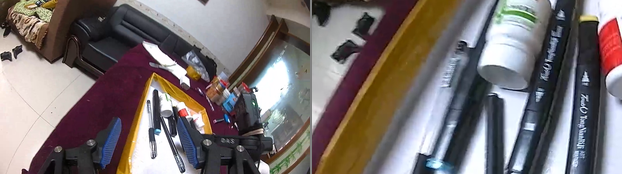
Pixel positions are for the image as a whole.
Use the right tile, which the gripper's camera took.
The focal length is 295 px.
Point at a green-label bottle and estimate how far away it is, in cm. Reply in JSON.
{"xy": [514, 38], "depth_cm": 15.1}
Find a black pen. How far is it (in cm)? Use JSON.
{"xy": [493, 135], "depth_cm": 16.0}
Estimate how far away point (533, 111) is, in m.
0.15
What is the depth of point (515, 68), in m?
0.15
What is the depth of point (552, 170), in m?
0.14
